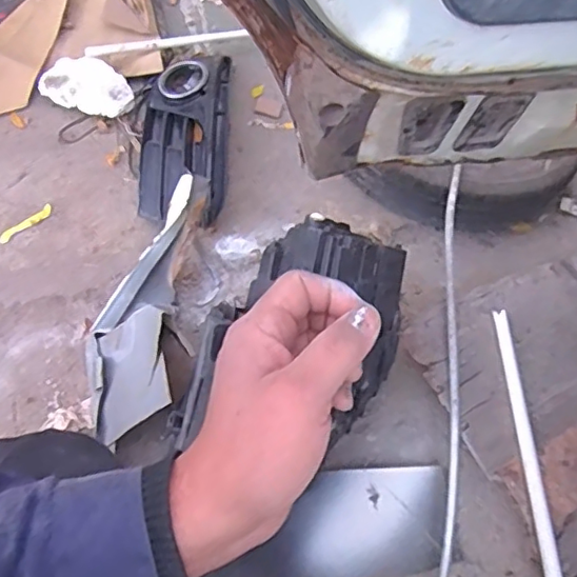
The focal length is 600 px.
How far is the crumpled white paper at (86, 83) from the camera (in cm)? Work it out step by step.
Opposite edges: (42, 74), (135, 102)
Actual size ≈ 20.9 cm
Size in the image = √((135 - 42)² + (102 - 74)²) = 97 px
Distance = focal length × actual size / size in the image = 600 × 20.9 / 97 = 129.3 cm
